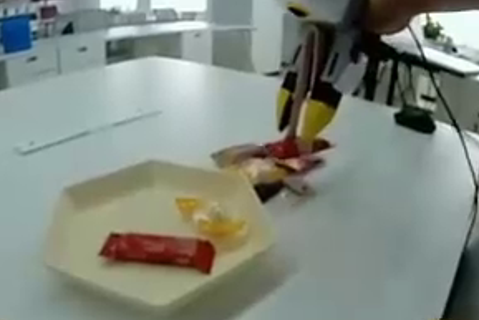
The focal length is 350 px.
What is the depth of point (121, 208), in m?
0.37
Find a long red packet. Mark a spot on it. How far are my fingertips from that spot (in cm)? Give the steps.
Where the fingertips would meet: at (204, 313), depth ≈ 12.4 cm
Long red packet: at (141, 247), depth ≈ 28.9 cm
Forward = object depth - fingertip depth = 28.9 - 12.4 = 16.5 cm
Right of the fingertips ≈ -5.6 cm
Down from the fingertips ≈ 0.9 cm
Straight-line distance = sqrt(forward^2 + right^2 + down^2) = sqrt(16.5^2 + (-5.6)^2 + 0.9^2) = 17.4 cm
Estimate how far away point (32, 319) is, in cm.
23.1
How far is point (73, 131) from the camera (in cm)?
59.1
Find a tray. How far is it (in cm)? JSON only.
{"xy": [130, 198], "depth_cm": 38.4}
